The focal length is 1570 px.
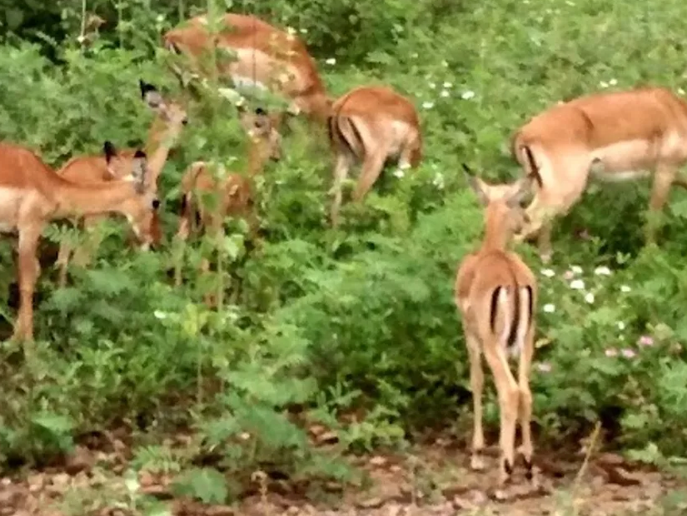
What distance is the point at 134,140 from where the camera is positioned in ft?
25.5

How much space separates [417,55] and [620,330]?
3628mm

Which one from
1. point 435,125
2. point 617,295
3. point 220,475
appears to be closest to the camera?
point 220,475

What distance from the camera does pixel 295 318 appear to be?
20.0 feet

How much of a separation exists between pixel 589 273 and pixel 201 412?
194cm

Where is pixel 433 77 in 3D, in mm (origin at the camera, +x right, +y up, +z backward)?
(502, 1010, -8826)

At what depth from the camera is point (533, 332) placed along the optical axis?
18.9 feet

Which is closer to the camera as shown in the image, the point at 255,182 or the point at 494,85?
the point at 255,182

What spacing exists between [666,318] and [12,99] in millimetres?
3409

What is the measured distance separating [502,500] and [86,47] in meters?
4.54

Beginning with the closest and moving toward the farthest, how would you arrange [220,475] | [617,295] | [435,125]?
[220,475] < [617,295] < [435,125]

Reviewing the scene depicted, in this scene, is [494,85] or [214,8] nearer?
[214,8]

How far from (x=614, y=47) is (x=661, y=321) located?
318 centimetres

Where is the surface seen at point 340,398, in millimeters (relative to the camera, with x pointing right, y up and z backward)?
(-13, -521, -5850)

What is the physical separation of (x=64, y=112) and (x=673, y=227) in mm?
2979

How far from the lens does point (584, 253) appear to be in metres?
7.04

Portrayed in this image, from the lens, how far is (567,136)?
7.10 m

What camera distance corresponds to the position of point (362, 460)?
5.74 meters

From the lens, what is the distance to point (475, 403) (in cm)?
572

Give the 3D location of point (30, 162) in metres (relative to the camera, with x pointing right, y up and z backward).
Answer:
(-1.29, 0.39, -6.42)

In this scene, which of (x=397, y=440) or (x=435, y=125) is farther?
(x=435, y=125)

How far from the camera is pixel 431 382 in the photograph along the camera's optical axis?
6.13 meters

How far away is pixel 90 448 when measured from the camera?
5.71 meters
